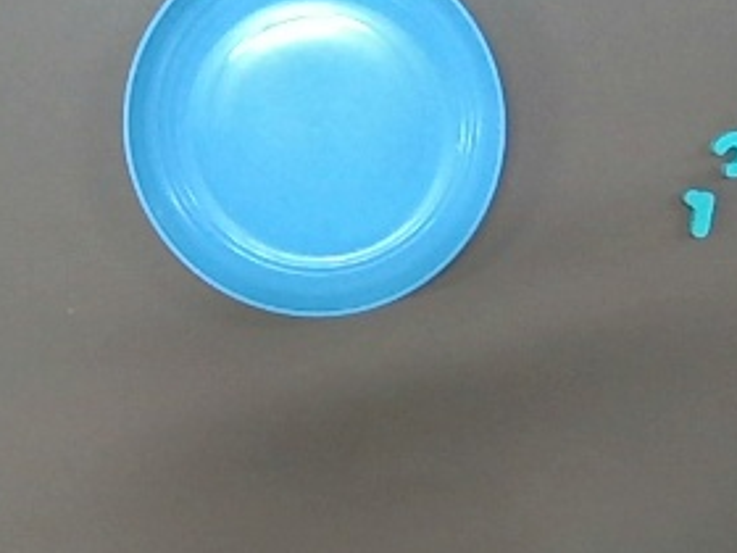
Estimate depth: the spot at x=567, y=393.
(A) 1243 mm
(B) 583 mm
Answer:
B
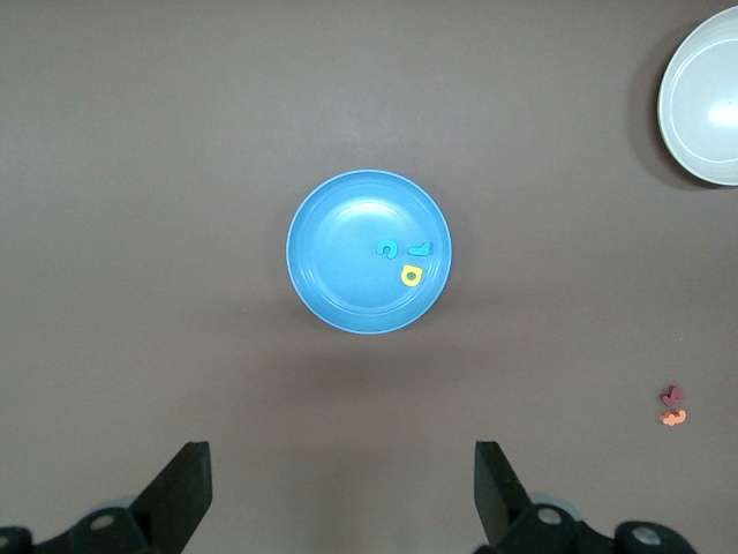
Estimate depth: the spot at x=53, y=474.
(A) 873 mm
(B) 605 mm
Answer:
B
